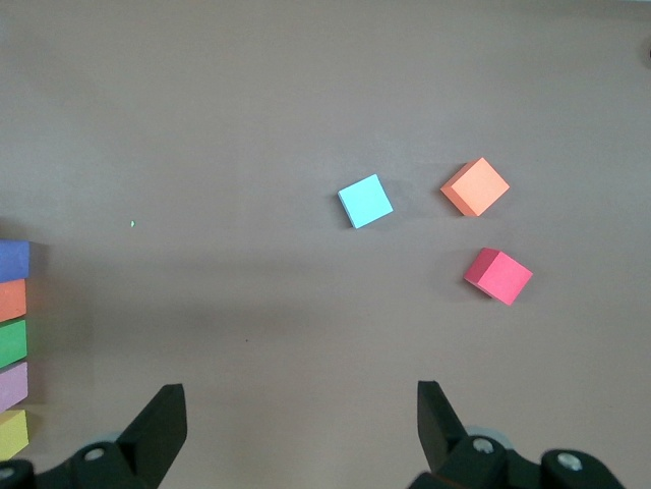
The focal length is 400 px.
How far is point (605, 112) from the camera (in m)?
0.61
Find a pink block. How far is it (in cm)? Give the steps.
Position in the image: (495, 274)
Opposite edges: (476, 260), (521, 291)
Size in pixels = sqrt((521 - 476)^2 + (291 - 260)^2) = 55 px
Actual size ≈ 7.9 cm
Depth = focal length * actual size / size in pixels = 400 * 7.9 / 55 = 57.5 cm
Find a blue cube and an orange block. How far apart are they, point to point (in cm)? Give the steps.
Blue cube: at (364, 201), depth ≈ 56.7 cm
Orange block: at (478, 185), depth ≈ 56.6 cm
Offset across the image ≈ 16.6 cm
Depth offset = 56.7 - 56.6 = 0.1 cm
Distance = sqrt(offset across the image^2 + depth offset^2) = sqrt(16.6^2 + 0.1^2) = 16.6 cm
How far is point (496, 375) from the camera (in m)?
0.65
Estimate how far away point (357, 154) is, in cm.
61.9
